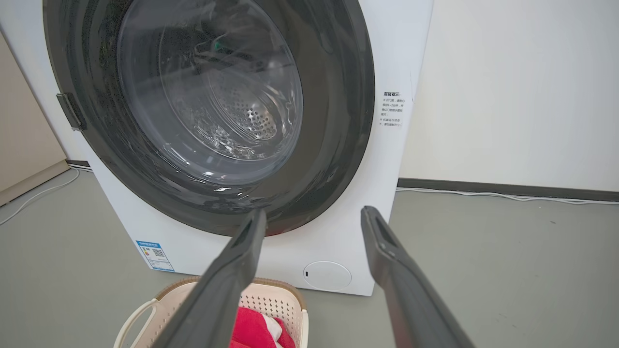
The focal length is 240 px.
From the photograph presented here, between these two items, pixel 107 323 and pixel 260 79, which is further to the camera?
pixel 107 323

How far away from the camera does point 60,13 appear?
0.298 meters

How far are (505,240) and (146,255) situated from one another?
3.325ft

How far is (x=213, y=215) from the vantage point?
445 millimetres

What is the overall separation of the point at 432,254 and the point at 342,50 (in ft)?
2.037

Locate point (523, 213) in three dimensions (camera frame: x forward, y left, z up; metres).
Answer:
(0.767, -0.721, -0.133)

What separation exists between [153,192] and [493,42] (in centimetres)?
88.3

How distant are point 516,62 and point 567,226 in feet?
1.766

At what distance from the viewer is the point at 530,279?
573 mm

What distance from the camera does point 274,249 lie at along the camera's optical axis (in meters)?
0.522

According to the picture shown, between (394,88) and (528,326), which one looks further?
(528,326)

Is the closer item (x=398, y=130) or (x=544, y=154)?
(x=398, y=130)

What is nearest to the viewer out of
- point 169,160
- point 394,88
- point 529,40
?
point 394,88

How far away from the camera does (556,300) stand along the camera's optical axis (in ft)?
1.711

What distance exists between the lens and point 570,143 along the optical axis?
0.691 metres

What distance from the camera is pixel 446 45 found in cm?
62.1

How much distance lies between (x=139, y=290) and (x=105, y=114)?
48.5cm

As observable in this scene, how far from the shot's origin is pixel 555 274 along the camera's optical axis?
577mm

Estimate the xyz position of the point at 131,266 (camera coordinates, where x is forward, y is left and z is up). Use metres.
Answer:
(0.685, 0.524, -0.276)

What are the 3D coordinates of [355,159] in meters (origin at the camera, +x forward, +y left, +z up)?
(0.331, -0.066, 0.020)

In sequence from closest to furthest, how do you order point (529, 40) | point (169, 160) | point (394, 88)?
point (394, 88) → point (169, 160) → point (529, 40)

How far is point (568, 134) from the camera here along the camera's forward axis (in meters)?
0.678

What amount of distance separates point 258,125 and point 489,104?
686 millimetres
